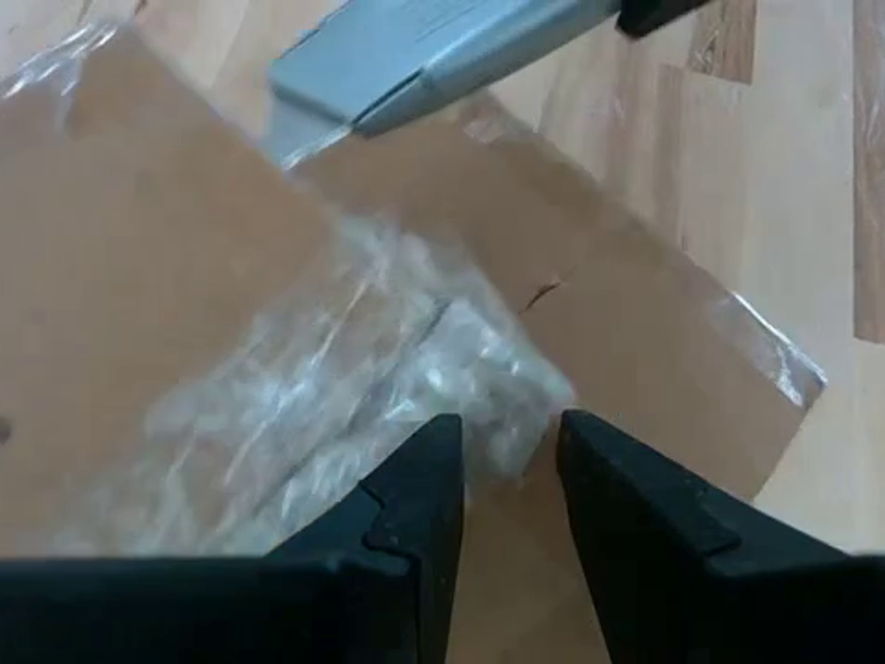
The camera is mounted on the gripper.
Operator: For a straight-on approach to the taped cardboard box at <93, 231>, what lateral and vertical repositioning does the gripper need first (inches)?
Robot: left 3.1 inches, up 1.4 inches
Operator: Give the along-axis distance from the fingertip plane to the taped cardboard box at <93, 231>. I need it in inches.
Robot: 0.5 inches
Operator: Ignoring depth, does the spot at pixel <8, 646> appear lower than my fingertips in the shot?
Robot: yes
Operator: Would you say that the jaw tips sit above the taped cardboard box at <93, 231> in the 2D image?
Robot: no
